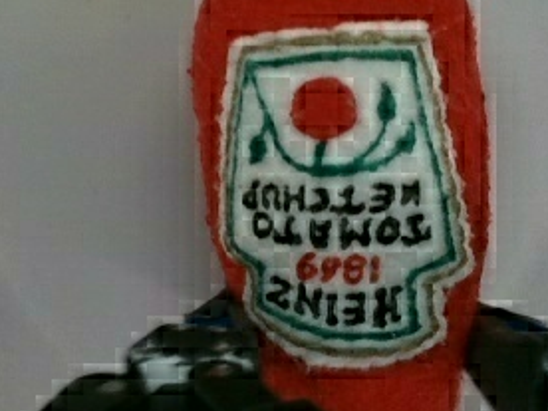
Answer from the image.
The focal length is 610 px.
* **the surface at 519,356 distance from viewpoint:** 14 cm
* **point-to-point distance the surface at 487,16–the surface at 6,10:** 13 cm
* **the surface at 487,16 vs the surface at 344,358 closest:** the surface at 344,358
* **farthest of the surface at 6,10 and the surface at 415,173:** the surface at 6,10
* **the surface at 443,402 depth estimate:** 15 cm
